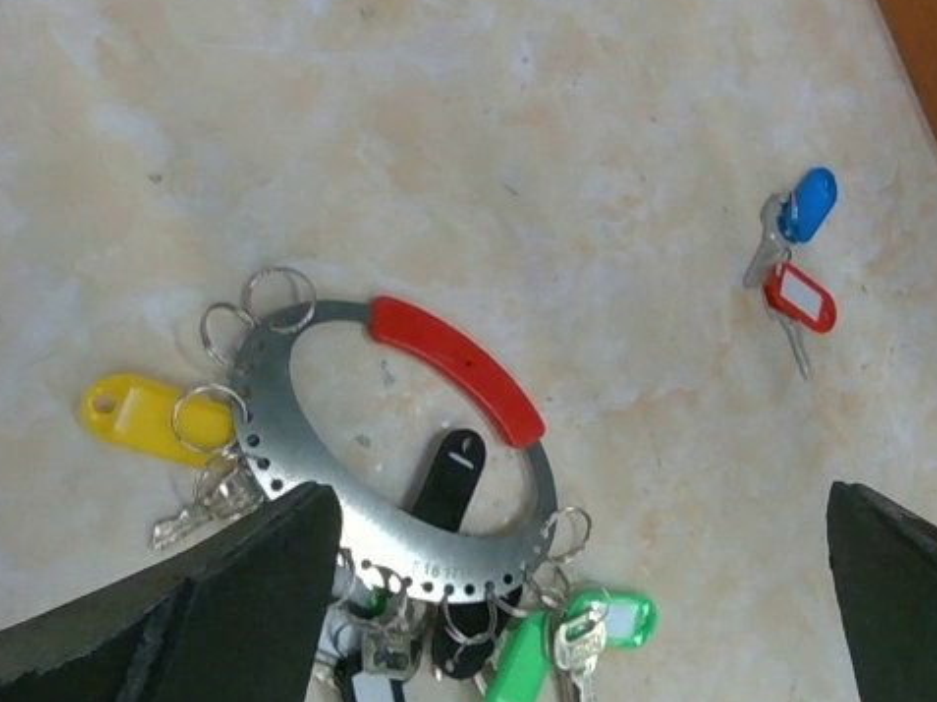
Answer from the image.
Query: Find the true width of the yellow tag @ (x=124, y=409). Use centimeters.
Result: around 2.2 centimeters
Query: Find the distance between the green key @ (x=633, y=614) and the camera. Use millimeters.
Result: around 350 millimeters
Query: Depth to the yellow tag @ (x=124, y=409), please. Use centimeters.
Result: around 25.8 centimeters
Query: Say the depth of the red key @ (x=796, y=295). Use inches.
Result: around 16.4 inches
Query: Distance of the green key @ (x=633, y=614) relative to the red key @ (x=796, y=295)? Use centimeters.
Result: around 17.4 centimeters
